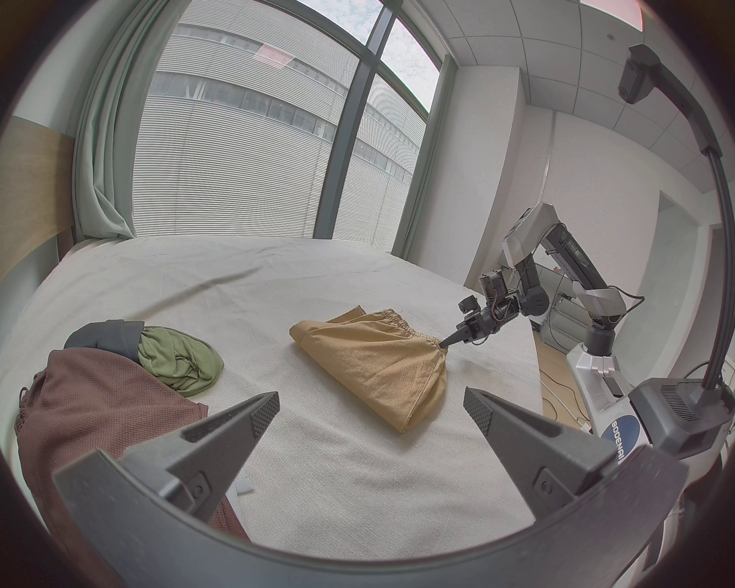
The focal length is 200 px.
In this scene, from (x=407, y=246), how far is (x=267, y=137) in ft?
5.570

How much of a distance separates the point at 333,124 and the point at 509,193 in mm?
2258

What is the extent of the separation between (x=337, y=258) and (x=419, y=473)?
0.932 m

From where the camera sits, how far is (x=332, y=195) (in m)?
1.421

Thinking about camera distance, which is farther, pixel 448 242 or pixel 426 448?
pixel 448 242

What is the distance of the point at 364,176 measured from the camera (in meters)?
1.576

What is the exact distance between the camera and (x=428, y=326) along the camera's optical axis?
553 millimetres

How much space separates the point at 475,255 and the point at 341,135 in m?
1.681

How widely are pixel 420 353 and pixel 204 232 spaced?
123.9 cm

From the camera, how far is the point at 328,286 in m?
0.631

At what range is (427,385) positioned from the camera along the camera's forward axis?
28.7 centimetres

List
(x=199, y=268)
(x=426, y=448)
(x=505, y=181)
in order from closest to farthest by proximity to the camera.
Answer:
1. (x=426, y=448)
2. (x=199, y=268)
3. (x=505, y=181)

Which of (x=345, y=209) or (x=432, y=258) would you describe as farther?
(x=432, y=258)

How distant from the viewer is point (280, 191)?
117.0cm

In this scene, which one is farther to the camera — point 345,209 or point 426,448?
point 345,209

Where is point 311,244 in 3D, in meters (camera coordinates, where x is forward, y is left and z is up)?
(1.194, 0.348, 0.316)

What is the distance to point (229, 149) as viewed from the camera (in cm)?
79.6

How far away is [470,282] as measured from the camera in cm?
215.9

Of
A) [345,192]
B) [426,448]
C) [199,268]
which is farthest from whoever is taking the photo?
[345,192]

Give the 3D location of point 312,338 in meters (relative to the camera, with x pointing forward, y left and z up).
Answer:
(0.313, 0.089, -0.071)

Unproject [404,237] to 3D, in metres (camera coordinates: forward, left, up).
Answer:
(2.133, -0.410, 0.629)

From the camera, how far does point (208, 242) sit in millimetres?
744

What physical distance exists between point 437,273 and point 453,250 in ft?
1.005
